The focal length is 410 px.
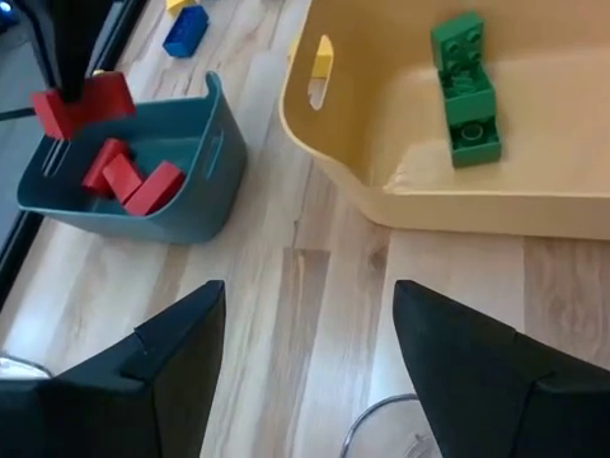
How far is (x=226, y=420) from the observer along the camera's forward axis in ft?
0.958

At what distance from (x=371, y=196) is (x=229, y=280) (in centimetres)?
15.1

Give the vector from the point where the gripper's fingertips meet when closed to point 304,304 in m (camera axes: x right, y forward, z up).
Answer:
(-0.002, 0.203, -0.037)

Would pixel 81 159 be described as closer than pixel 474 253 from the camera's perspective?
No

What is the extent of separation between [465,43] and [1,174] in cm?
241.1

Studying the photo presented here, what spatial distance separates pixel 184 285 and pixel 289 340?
112 mm

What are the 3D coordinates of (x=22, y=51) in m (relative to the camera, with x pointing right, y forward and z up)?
(-1.913, 2.616, 1.202)

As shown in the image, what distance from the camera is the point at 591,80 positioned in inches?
12.26

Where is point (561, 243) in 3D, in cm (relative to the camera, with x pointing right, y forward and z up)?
(16.3, 27.5, -0.9)

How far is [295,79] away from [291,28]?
242 millimetres

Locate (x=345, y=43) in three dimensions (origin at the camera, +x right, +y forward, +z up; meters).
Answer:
(0.029, 0.312, 0.139)

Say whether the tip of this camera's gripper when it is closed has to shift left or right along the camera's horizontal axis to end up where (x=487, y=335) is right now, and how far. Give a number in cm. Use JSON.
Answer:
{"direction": "right", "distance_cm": 3.2}

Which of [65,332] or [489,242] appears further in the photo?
[65,332]

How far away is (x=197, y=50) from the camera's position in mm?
502

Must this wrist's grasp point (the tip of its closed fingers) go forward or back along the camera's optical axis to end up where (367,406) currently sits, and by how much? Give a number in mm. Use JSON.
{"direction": "forward", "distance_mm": 158}

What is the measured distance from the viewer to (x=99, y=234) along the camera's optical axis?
41.4 centimetres

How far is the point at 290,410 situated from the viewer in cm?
28.2

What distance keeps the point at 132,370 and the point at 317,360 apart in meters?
0.244

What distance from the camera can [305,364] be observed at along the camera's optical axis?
29.2cm

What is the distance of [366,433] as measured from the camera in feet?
0.858

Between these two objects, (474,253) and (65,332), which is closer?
(474,253)

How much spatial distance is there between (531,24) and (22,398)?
1.230 feet

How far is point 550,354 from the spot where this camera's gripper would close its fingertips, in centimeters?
5.6

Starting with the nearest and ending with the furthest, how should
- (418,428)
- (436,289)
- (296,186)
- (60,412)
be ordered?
1. (60,412)
2. (418,428)
3. (436,289)
4. (296,186)

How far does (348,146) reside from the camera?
32.8cm

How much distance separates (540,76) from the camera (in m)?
0.326

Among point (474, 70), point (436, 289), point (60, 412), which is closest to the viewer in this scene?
point (60, 412)
